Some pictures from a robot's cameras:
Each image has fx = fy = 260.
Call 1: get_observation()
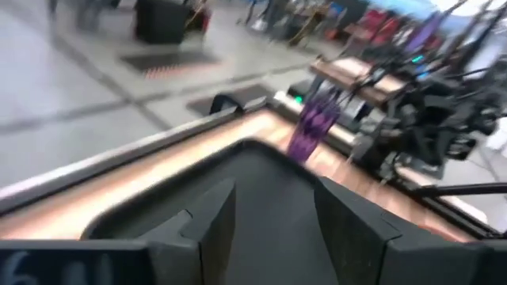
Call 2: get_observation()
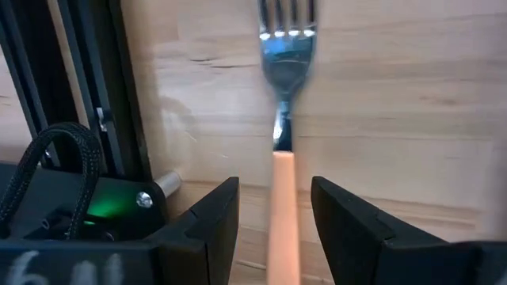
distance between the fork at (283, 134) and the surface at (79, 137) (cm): 9.6
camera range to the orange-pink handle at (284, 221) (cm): 13.0
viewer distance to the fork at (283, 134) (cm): 12.0
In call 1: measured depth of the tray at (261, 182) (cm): 53.3
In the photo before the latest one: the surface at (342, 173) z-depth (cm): 68.3
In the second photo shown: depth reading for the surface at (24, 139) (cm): 18.5
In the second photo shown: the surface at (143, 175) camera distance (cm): 15.1
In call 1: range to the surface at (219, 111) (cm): 70.9
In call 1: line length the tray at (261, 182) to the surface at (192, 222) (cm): 47.1
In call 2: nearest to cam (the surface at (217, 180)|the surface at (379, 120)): surface at (379, 120)
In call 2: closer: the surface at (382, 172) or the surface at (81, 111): surface at (382, 172)
